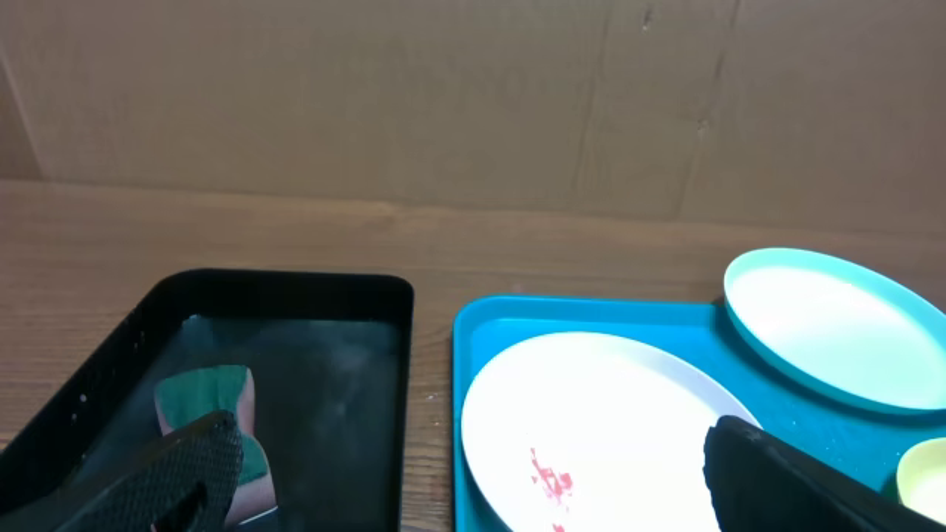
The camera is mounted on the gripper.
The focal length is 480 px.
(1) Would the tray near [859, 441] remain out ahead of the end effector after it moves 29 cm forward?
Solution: No.
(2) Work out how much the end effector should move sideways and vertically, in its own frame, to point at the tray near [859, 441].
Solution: Right by 25.9 cm and down by 17.4 cm.
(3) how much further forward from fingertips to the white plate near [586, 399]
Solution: 18.2 cm.
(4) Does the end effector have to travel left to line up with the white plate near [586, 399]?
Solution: No.
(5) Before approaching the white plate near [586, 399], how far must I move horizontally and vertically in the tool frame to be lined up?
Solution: Right by 7.5 cm and down by 15.2 cm.
